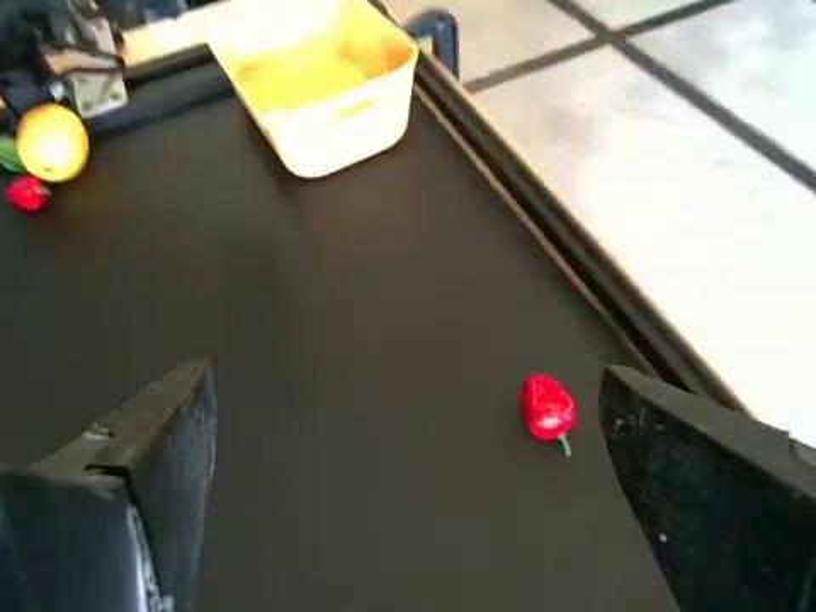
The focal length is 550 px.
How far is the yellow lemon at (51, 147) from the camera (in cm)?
51.4
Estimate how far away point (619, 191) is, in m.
1.580
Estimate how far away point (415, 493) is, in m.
0.327
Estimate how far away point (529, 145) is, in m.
1.730
